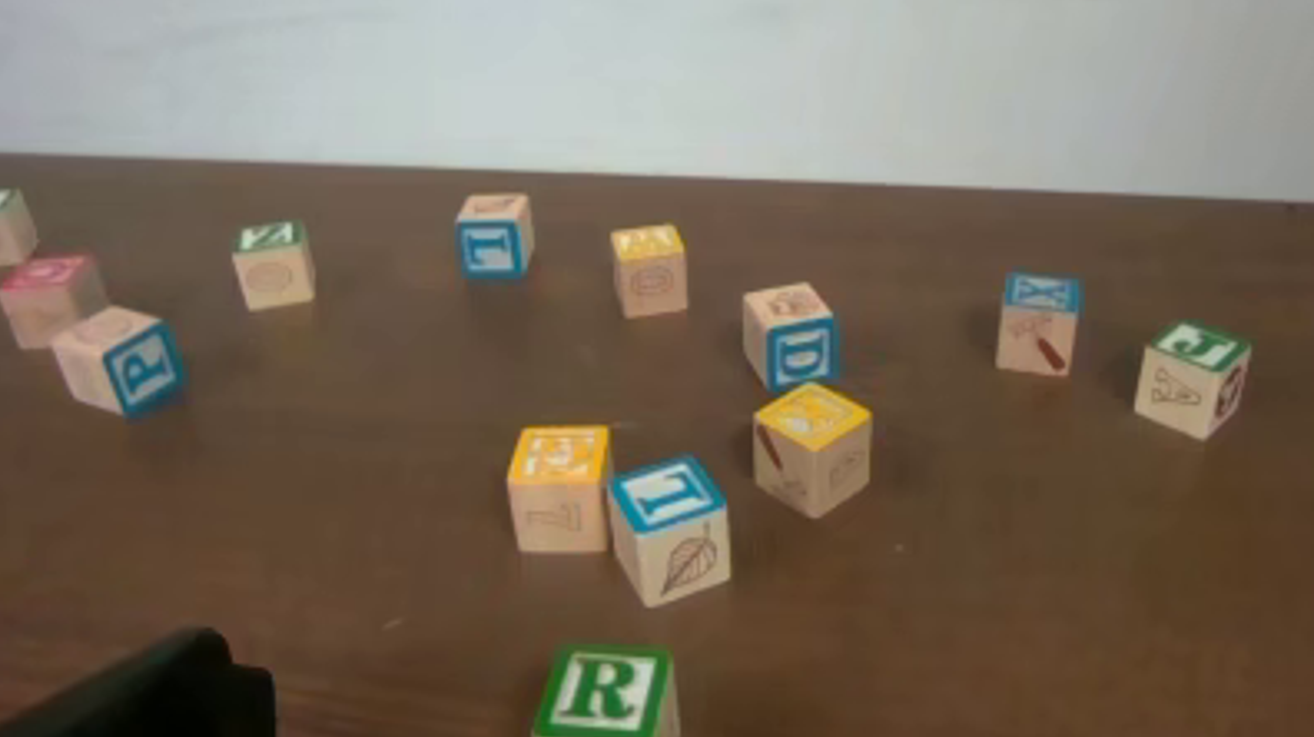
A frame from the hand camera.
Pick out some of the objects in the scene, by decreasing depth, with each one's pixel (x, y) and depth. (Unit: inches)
1. wooden letter block: [496, 230], 20.6 in
2. wooden letter block: [273, 263], 19.8 in
3. wooden letter block: [648, 263], 19.2 in
4. wooden letter block: [1040, 313], 17.3 in
5. wooden letter block: [788, 333], 17.1 in
6. wooden letter block: [117, 360], 16.8 in
7. wooden letter block: [1192, 376], 15.7 in
8. wooden letter block: [811, 446], 14.2 in
9. wooden letter block: [555, 476], 13.8 in
10. wooden letter block: [671, 542], 13.0 in

